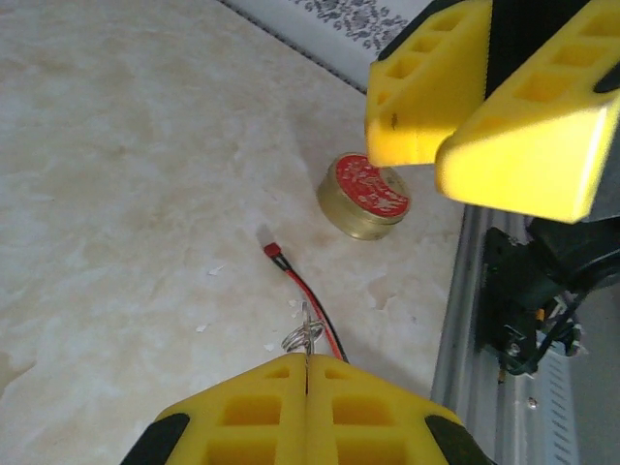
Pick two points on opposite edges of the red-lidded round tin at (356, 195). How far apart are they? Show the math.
Real span ≈ 9.4 cm
Endpoints: (324, 177), (401, 220)
Span in the image = √((401 - 324)² + (220 - 177)²) = 88 px
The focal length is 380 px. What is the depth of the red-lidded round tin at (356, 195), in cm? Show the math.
Distance from the camera = focal length · real span / span in the image = 380 · 9.4 / 88 = 40.6 cm
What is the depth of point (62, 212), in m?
0.301
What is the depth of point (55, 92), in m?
0.373
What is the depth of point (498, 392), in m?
0.363
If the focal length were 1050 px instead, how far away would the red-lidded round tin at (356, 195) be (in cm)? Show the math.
Distance from the camera = focal length · real span / span in the image = 1050 · 9.4 / 88 = 112.2 cm
